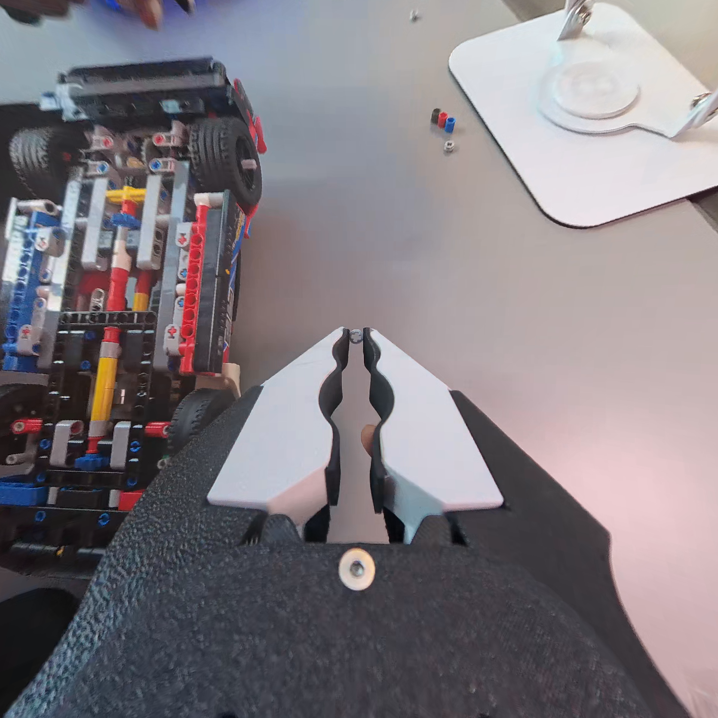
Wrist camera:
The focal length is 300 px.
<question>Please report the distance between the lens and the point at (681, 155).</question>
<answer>The point at (681, 155) sits about 0.22 m away.</answer>
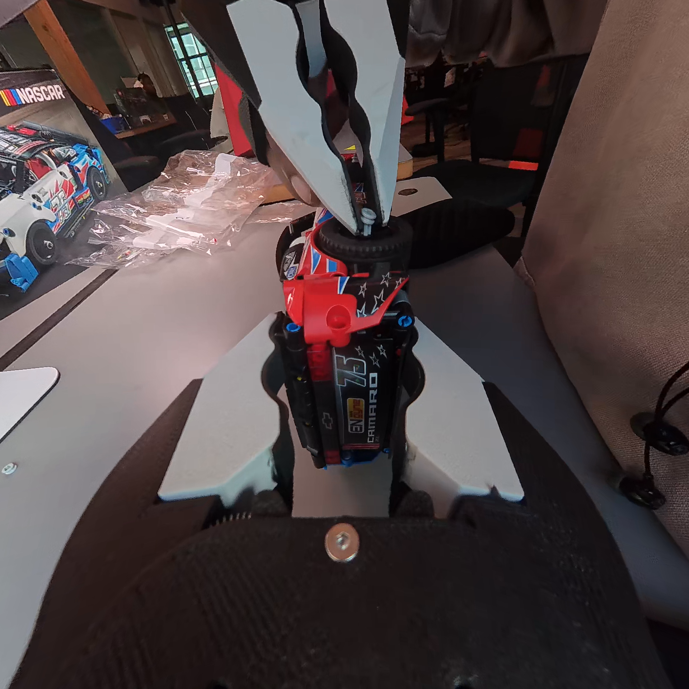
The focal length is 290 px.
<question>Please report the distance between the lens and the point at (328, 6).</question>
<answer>The point at (328, 6) sits about 0.12 m away.</answer>
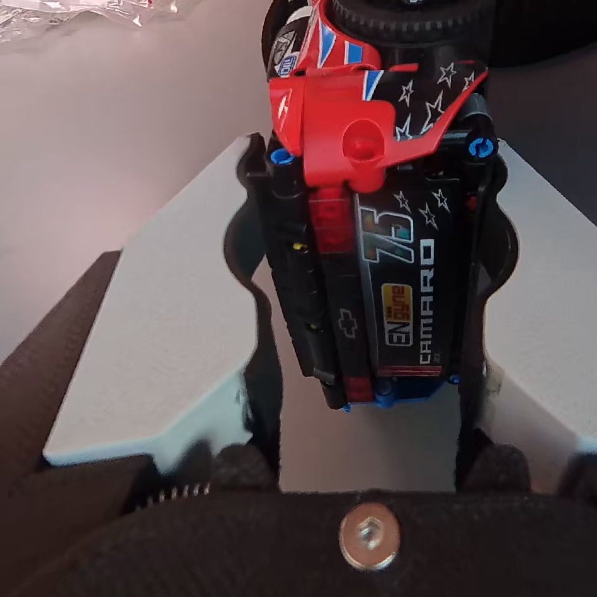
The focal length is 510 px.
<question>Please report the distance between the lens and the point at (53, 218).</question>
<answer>The point at (53, 218) sits about 0.31 m away.</answer>
